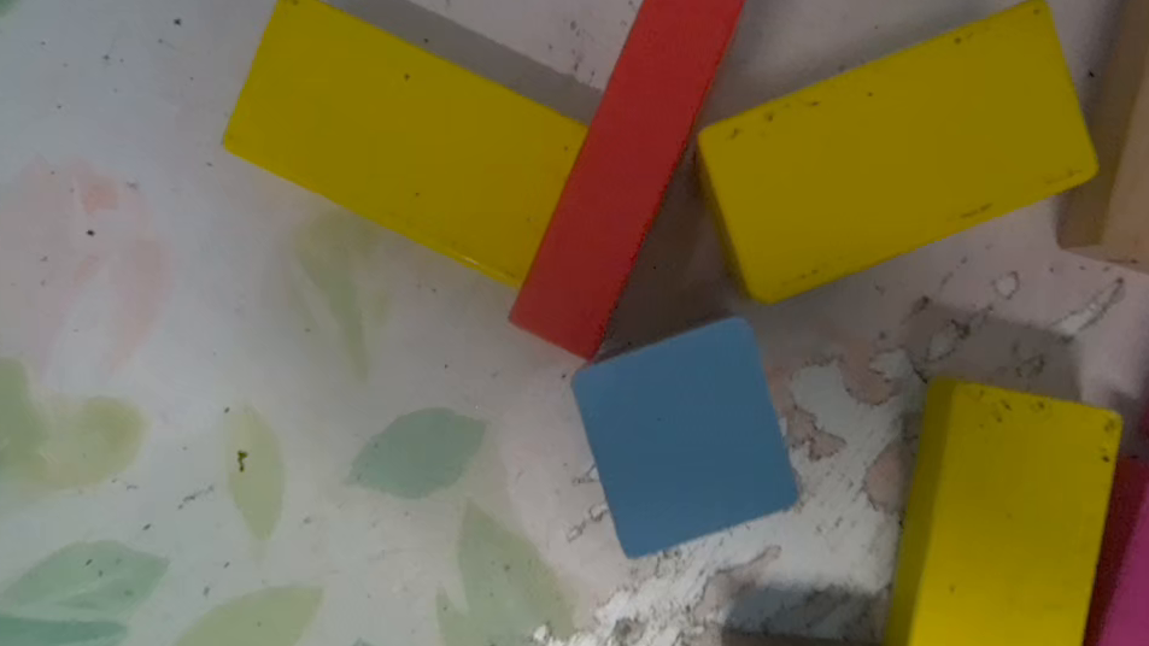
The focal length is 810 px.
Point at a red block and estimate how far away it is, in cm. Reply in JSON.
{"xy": [640, 133], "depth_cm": 13.1}
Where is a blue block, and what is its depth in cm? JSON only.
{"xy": [680, 418], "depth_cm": 13.0}
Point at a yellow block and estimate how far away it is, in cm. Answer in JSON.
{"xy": [415, 142], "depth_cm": 14.2}
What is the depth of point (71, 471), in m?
0.16
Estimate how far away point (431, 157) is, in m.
0.14
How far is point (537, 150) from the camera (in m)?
0.14
